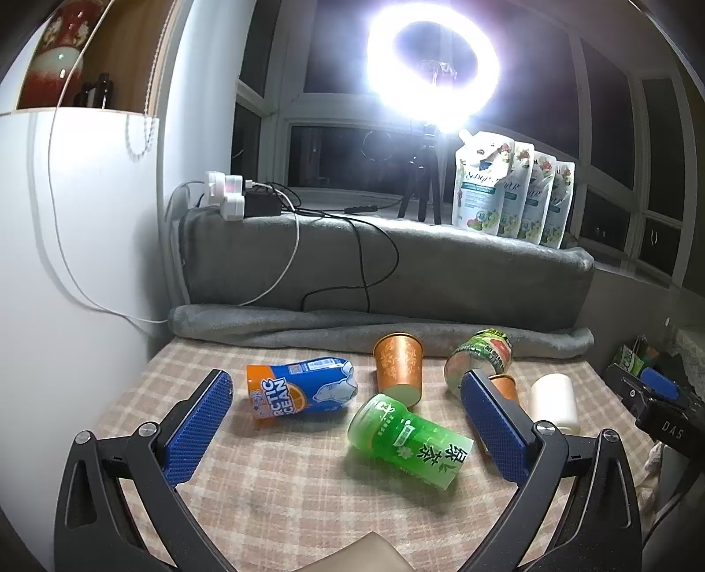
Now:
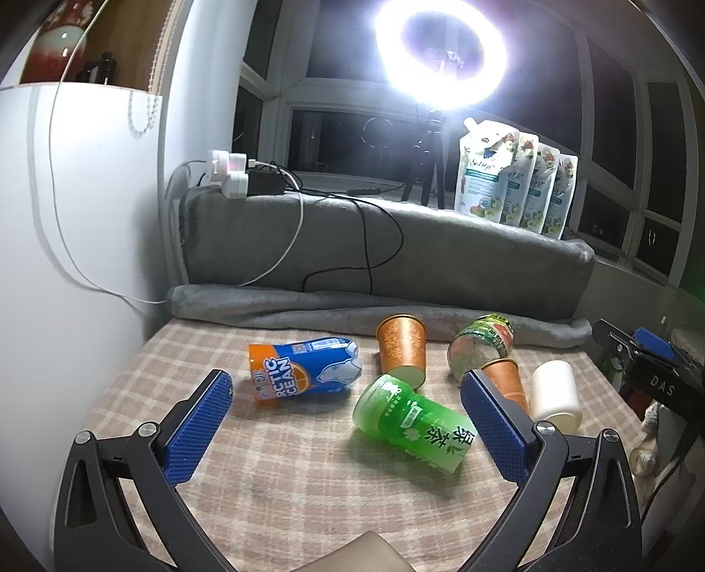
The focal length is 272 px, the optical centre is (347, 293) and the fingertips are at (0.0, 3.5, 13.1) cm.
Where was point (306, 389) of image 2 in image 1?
[303, 408]
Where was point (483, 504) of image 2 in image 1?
[477, 520]
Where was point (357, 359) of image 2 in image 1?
[353, 378]
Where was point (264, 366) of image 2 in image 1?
[261, 386]
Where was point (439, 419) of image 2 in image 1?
[431, 437]
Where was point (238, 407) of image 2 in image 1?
[237, 426]
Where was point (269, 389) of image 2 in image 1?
[266, 409]
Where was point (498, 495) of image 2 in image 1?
[493, 510]
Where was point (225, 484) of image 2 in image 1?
[224, 498]
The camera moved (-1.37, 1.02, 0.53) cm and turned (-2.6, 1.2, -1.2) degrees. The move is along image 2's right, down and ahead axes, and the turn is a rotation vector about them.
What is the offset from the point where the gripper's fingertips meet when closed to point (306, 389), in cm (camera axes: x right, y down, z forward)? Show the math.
In image 1: (303, 408)
Lens distortion: too large to triangulate
Depth ≈ 28.2 cm
Right of the camera ≈ -4.5 cm
Down from the camera ≈ 10.5 cm
From the fingertips = (right, down, depth) - fingertips = (-4.5, 10.5, 28.2) - (0.0, 3.5, 13.1) = (-4.5, 7.0, 15.1) cm
Between the fingers? no
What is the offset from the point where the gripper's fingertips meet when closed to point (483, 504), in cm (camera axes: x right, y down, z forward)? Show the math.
In image 1: (477, 520)
Lens distortion: too large to triangulate
Depth ≈ 17.9 cm
Right of the camera ≈ 13.3 cm
Down from the camera ≈ 20.8 cm
From the fingertips = (right, down, depth) - fingertips = (13.3, 20.8, 17.9) - (0.0, 3.5, 13.1) = (13.3, 17.3, 4.8) cm
Between the fingers? no
